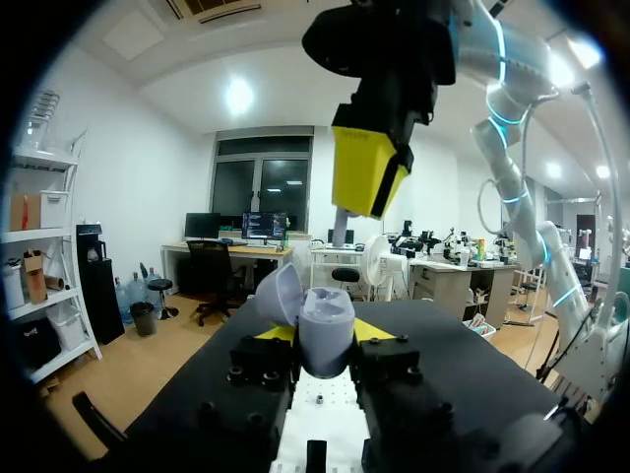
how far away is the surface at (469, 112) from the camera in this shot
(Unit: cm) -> 170.2 centimetres
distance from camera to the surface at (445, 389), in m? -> 0.240 metres
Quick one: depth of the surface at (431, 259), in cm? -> 172.2 centimetres
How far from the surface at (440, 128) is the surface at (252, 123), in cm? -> 273.0 centimetres
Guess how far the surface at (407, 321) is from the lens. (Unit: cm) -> 53.7 centimetres
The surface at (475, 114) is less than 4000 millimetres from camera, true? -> yes
